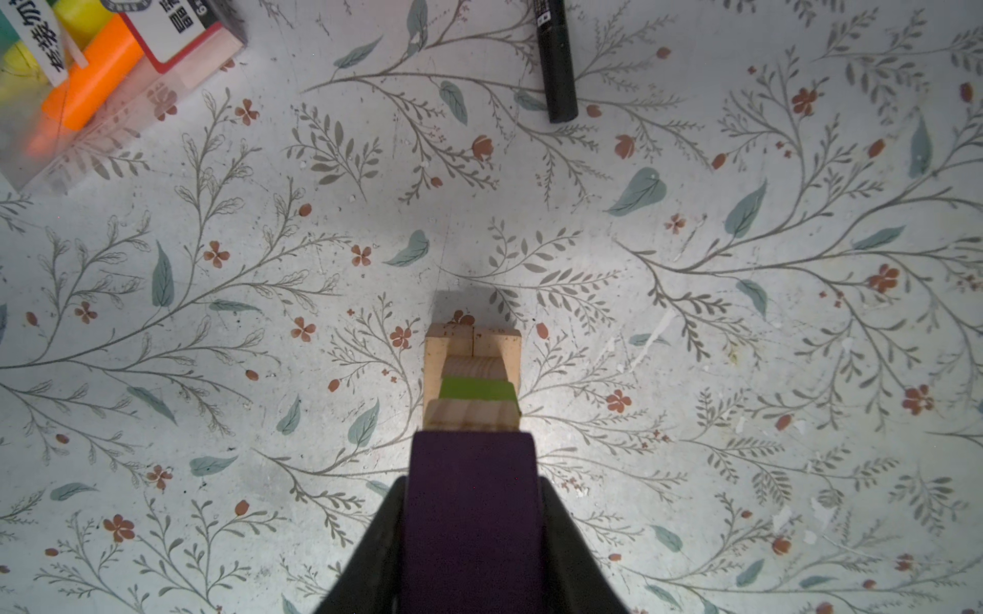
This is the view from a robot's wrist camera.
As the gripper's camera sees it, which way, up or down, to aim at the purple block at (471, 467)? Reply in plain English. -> The gripper should go up.
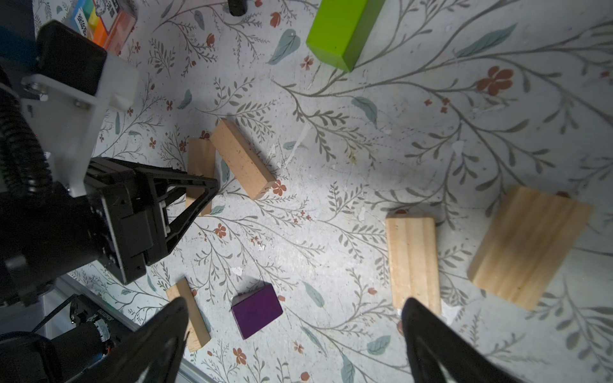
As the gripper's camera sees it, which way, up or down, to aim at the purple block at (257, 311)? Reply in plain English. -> The gripper should go down.
